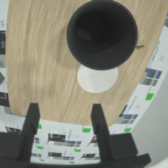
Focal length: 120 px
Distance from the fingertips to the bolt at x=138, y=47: 22.2 cm.
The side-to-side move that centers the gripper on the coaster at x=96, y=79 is 6.7 cm to the right.
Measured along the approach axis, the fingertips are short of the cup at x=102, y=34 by 16.1 cm.
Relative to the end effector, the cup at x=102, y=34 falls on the right.
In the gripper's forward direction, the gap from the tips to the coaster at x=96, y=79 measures 16.4 cm.
